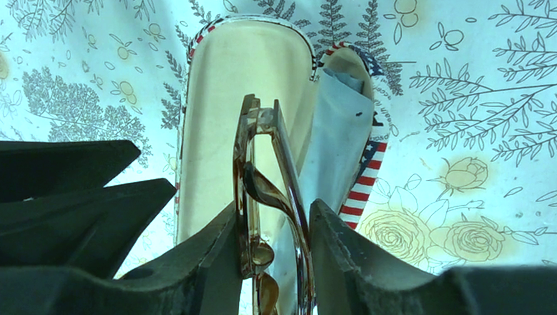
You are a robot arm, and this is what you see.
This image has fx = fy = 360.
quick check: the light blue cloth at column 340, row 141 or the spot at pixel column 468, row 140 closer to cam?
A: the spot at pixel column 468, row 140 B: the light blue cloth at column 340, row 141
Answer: B
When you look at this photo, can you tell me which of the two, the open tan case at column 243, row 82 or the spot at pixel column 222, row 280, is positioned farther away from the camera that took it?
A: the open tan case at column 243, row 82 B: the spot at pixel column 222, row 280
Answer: A
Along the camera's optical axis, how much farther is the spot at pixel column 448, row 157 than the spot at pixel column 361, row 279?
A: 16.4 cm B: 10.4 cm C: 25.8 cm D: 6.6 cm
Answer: B
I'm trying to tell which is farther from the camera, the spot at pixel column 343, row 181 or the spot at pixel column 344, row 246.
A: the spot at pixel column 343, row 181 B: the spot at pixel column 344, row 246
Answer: A
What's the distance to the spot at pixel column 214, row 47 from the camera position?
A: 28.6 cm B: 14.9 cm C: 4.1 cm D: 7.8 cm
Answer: B
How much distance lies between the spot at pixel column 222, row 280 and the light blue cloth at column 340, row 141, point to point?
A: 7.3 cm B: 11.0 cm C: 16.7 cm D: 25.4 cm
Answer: A
